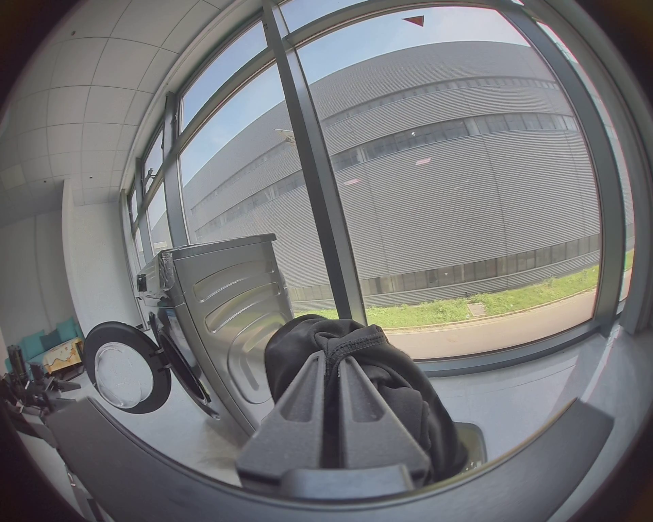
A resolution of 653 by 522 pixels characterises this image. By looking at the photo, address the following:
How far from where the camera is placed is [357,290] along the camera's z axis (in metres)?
0.792

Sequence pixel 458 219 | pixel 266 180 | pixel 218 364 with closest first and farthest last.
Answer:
pixel 218 364 → pixel 458 219 → pixel 266 180

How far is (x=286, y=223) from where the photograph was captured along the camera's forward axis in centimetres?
91.0

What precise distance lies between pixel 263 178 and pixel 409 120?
0.800 meters

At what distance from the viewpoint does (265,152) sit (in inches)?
35.11

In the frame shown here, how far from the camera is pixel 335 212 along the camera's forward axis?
0.704 meters

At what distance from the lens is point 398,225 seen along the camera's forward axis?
0.674m

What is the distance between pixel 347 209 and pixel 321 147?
295mm

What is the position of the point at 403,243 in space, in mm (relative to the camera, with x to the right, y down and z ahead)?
(308, -67, 678)

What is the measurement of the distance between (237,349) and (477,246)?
88.9 cm

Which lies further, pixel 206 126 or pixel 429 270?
pixel 206 126

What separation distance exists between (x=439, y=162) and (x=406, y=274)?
0.476 meters

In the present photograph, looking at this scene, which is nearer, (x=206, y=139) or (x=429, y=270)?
(x=429, y=270)

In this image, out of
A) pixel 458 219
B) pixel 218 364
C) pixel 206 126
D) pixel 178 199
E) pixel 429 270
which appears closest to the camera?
pixel 218 364

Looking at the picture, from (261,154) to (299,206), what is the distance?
431 mm

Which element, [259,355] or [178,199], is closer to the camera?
[259,355]

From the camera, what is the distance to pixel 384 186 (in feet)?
2.163

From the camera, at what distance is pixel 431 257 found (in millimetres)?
644

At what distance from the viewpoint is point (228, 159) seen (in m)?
1.030

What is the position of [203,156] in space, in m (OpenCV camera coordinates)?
(-1.027, -0.868, 1.148)

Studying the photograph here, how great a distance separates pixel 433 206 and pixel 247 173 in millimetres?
1029

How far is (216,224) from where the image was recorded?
1203 millimetres

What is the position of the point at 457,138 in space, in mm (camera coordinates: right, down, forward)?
(506, -478, 504)
